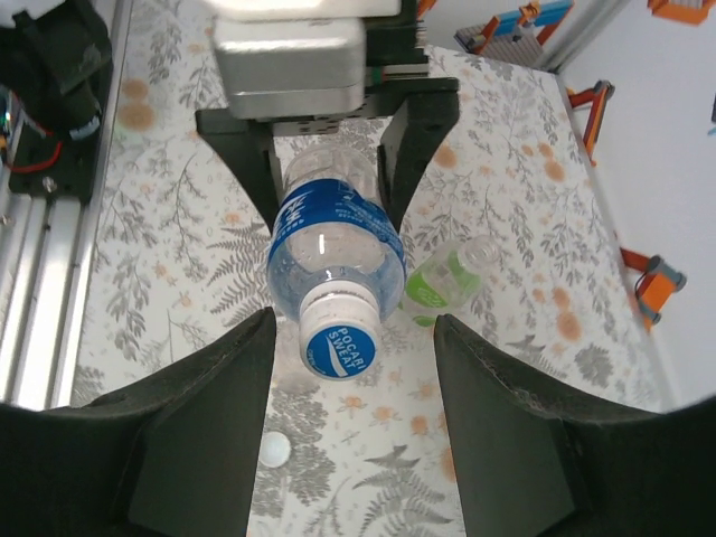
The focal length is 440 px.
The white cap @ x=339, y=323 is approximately 0.029m in width.
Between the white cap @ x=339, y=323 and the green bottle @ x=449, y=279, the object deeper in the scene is the green bottle.
